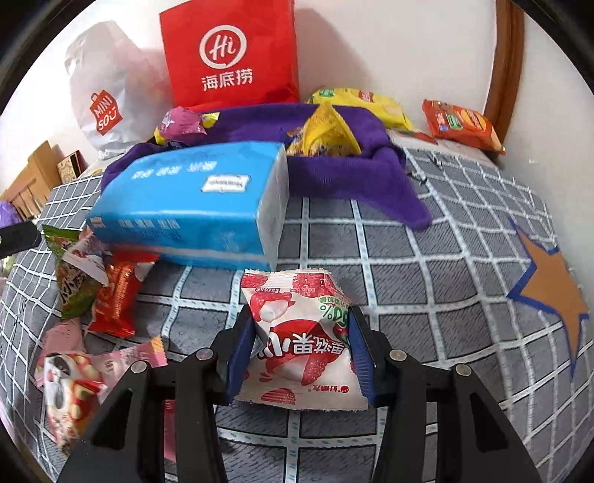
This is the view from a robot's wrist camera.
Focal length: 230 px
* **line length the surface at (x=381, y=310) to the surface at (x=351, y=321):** 4 cm
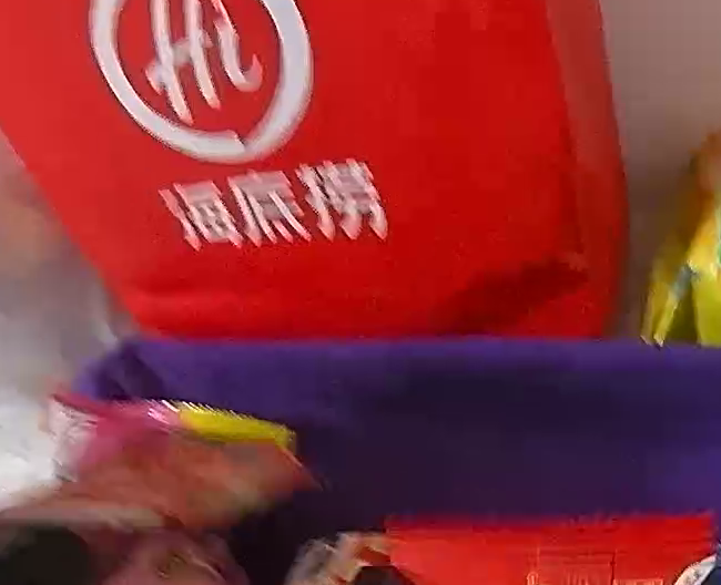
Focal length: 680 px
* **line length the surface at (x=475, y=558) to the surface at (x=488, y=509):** 11 cm
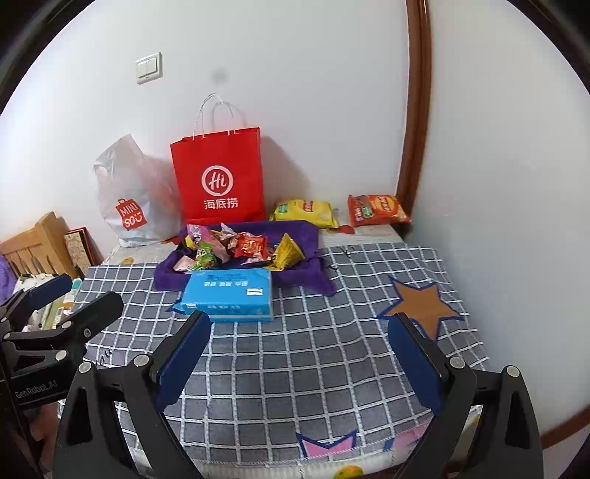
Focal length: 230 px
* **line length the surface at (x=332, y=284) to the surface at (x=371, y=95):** 55 cm
